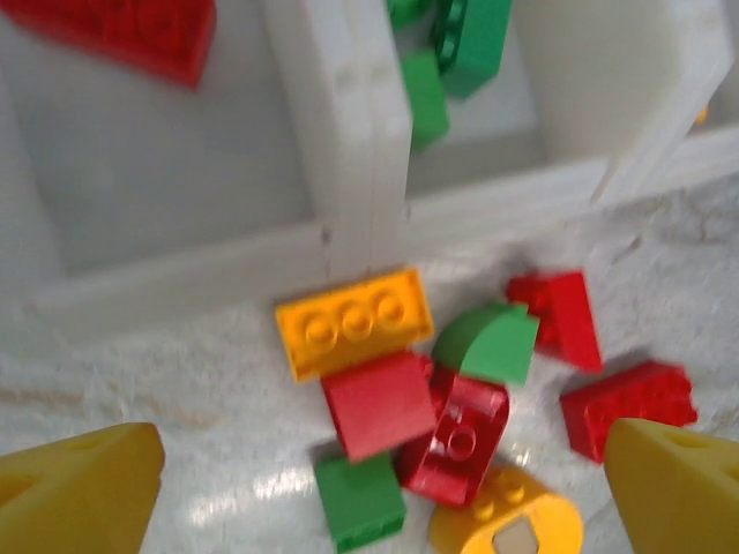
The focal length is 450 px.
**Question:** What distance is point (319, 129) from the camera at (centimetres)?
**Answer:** It's roughly 14.6 centimetres from the lens.

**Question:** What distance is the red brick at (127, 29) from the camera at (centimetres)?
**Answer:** It's roughly 15.9 centimetres from the lens.

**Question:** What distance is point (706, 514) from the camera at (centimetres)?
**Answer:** It's roughly 6.6 centimetres from the lens.

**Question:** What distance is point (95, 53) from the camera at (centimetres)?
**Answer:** It's roughly 16.9 centimetres from the lens.

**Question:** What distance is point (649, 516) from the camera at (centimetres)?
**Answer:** It's roughly 7.9 centimetres from the lens.

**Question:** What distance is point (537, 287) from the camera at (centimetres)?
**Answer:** It's roughly 20.0 centimetres from the lens.

